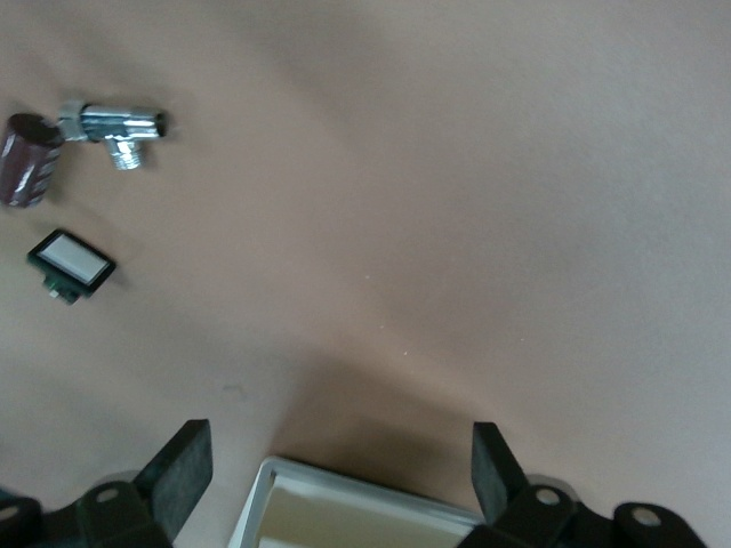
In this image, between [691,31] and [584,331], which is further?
[584,331]

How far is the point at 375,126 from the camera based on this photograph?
0.261 metres

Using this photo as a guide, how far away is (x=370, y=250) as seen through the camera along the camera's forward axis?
316 mm

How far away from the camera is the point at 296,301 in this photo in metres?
0.355

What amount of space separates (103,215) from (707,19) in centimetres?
38.4

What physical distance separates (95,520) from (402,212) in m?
0.235

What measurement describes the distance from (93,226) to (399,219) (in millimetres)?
232

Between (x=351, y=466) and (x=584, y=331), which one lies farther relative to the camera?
(x=351, y=466)

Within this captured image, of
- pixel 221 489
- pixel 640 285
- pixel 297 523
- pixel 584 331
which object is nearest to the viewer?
pixel 640 285

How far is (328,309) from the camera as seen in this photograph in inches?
14.01

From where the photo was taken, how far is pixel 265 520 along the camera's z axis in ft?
1.489

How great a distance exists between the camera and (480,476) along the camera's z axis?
138 mm

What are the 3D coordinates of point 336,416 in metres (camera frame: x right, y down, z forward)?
(-0.033, 0.138, 0.444)

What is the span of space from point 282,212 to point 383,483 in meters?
0.363

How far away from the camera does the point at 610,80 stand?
23.2cm

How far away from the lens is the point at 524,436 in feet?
1.410

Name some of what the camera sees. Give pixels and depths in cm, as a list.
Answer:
- chrome valve [115, 125]: 26.0 cm

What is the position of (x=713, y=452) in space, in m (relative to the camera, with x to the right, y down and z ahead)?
(0.322, 0.163, 0.411)
